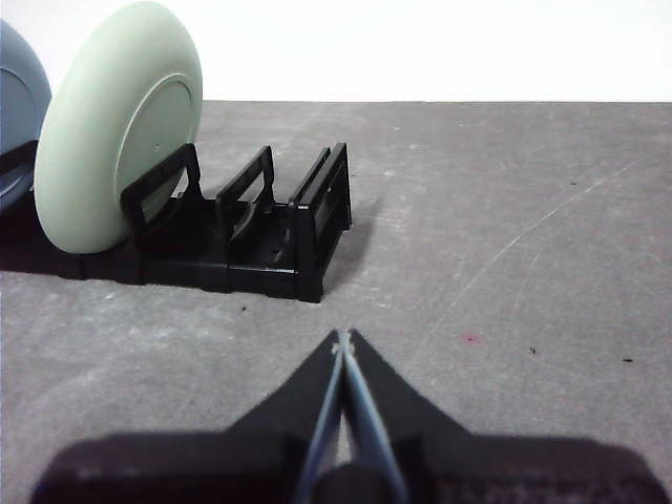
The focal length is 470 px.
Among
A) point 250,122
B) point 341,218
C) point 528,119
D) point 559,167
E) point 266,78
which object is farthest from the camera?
point 266,78

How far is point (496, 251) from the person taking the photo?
1.259 feet

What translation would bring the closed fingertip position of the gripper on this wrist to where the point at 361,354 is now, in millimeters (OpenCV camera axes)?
(3, -5, -11)

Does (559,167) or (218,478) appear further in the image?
(559,167)

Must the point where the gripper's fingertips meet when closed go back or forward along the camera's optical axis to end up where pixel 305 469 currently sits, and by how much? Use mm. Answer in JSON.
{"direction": "back", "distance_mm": 50}

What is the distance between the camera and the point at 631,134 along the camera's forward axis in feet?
1.887

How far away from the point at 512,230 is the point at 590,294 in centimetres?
9.5

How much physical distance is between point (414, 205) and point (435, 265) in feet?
0.338

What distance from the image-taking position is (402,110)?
0.714 metres

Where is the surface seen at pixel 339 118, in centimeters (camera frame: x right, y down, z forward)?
(-0.7, -19.6, 70.1)

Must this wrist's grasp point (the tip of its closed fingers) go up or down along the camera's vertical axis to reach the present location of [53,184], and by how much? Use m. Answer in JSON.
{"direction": "up", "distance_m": 0.070}

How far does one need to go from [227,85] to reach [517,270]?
2.090 feet

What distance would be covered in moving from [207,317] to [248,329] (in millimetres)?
35

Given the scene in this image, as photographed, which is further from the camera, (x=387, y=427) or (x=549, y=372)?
(x=549, y=372)

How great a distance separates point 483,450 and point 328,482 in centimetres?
5.9

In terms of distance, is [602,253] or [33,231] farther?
[33,231]

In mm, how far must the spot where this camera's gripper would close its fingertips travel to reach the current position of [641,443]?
196

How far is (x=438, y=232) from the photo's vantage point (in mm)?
414

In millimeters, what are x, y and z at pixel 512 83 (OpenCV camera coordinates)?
(252, -250, 712)

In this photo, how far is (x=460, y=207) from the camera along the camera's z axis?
45.0 cm

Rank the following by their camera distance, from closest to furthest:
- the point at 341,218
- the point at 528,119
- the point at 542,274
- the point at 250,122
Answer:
the point at 542,274 < the point at 341,218 < the point at 528,119 < the point at 250,122

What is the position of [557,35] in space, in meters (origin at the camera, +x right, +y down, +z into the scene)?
(0.297, -0.302, 0.666)

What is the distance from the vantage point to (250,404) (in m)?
0.270

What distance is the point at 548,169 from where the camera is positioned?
0.506 metres

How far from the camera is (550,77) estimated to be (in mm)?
696

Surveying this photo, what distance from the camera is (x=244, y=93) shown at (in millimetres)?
816

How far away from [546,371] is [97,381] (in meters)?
0.269
